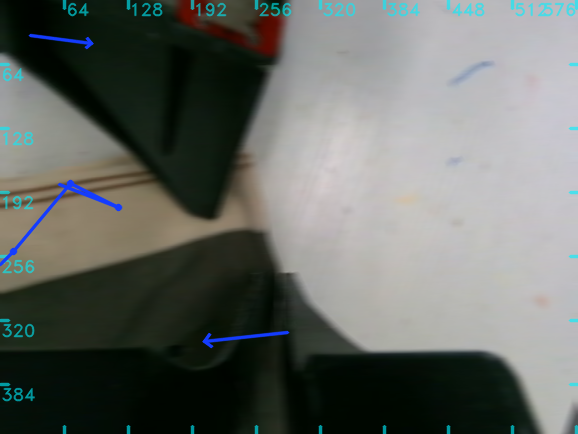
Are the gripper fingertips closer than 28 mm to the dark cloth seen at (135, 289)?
no
